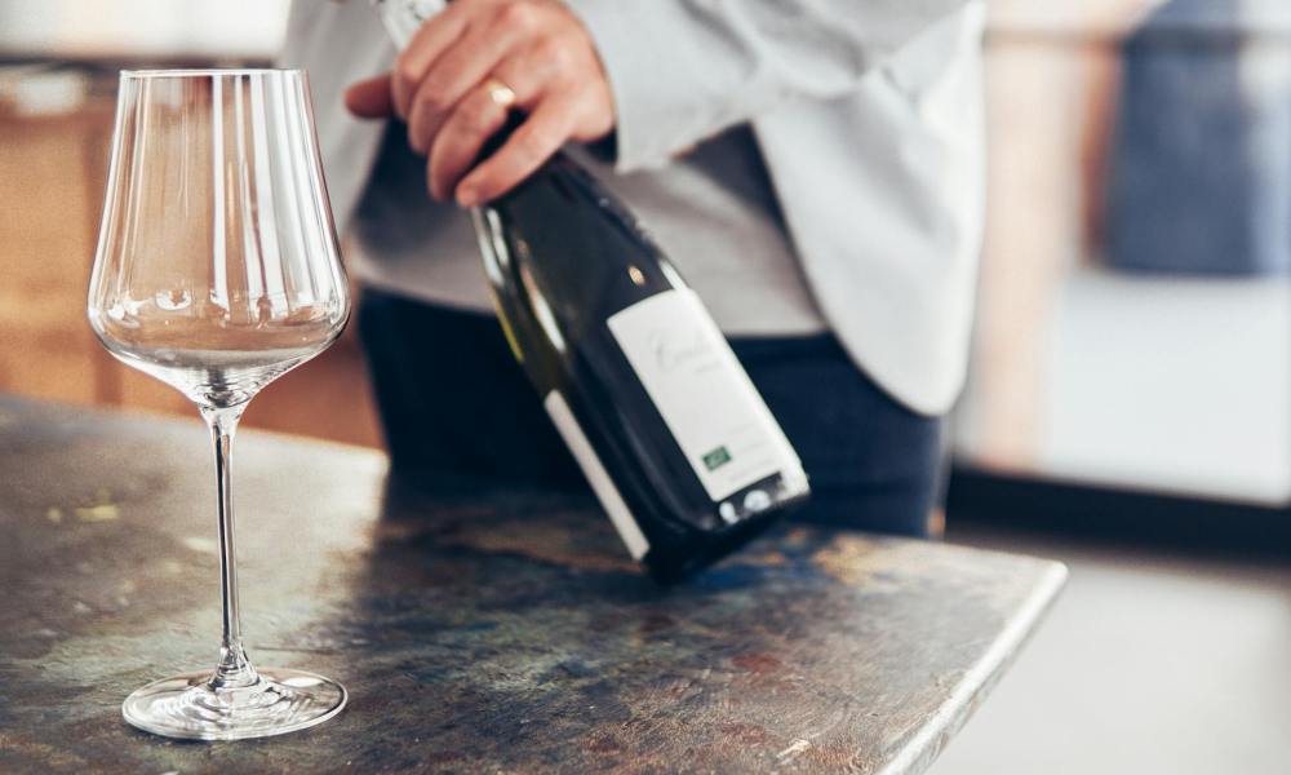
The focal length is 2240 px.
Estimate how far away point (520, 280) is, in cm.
114.9
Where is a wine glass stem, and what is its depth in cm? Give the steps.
Location: (227, 561)
Opposite edges: (222, 408), (233, 687)
Span in the image = √((233 − 222)² + (687 − 408)²) = 279 px
Actual span ≈ 10.3 cm
Distance from the camera = focal length × actual span ÷ span in the image = 2240 × 10.3 ÷ 279 = 82.7 cm
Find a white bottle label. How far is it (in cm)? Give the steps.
Location: (704, 392)
Opposite edges: (639, 301), (761, 477)
Span in the image = √((761 − 639)² + (477 − 301)²) = 214 px
Actual span ≈ 9.5 cm
Distance from the camera = focal length × actual span ÷ span in the image = 2240 × 9.5 ÷ 214 = 99.4 cm
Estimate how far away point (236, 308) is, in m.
0.791
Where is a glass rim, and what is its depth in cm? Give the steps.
Location: (208, 72)
Opposite edges: (121, 74), (304, 71)
Span in the image = √((304 − 121)² + (74 − 71)²) = 183 px
Actual span ≈ 6.4 cm
Distance from the camera = focal length × actual span ÷ span in the image = 2240 × 6.4 ÷ 183 = 78.3 cm
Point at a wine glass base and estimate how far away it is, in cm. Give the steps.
Location: (233, 704)
Opposite edges: (121, 712), (344, 699)
Span in the image = √((344 − 121)² + (712 − 699)²) = 223 px
Actual span ≈ 8.2 cm
Distance from the camera = focal length × actual span ÷ span in the image = 2240 × 8.2 ÷ 223 = 82.4 cm
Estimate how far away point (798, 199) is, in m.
1.222
